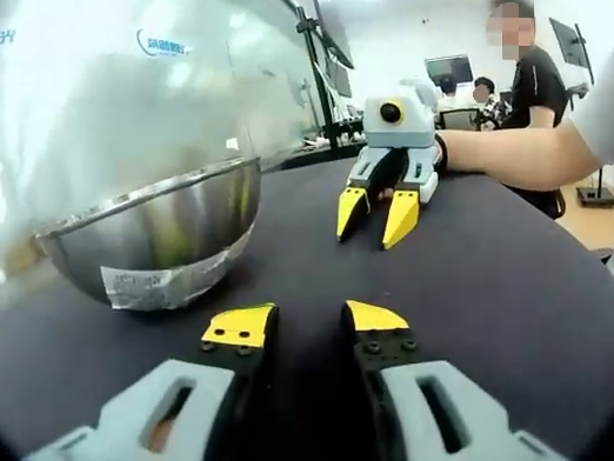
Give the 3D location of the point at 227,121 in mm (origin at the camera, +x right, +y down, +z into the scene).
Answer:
(-347, -468, 970)

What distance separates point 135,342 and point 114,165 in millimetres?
590

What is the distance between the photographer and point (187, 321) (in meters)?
0.12

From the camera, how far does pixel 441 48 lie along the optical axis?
251.1cm

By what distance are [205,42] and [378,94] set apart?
3.214ft

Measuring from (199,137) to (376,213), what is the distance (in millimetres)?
784

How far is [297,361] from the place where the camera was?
9.3 cm

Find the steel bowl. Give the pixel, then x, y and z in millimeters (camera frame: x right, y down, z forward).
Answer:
[154, 231], at (-72, 2, 102)

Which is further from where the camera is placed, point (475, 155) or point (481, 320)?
point (475, 155)

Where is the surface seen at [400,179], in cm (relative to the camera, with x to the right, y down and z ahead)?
(8.8, -4.7, 22.0)

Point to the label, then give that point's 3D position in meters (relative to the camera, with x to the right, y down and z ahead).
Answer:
(166, 280), at (-0.074, 0.028, 0.115)

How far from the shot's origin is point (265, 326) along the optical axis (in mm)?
84

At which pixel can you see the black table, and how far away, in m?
(482, 272), 0.133 m

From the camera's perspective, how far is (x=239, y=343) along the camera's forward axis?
7.1 centimetres

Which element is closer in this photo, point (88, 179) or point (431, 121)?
point (431, 121)

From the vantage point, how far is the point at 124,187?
20.45 inches

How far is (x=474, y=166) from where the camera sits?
304mm

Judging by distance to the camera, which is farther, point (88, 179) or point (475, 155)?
point (88, 179)

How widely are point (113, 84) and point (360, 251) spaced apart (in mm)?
727

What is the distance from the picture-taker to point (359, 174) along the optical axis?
9.84 inches
